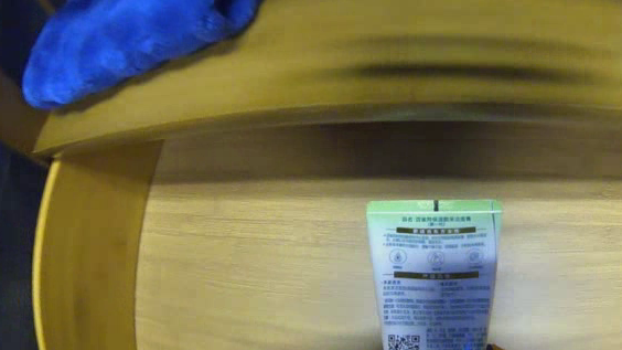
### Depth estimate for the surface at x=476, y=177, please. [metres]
Approximately 0.222 metres.

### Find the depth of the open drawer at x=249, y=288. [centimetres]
I'd say 24.6 centimetres.

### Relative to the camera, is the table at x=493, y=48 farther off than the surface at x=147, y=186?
No.

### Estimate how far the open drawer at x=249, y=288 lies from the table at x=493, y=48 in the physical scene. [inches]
Around 8.9 inches, point to point.

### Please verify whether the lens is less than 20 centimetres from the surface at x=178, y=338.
No.

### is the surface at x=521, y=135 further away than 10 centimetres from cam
Yes.

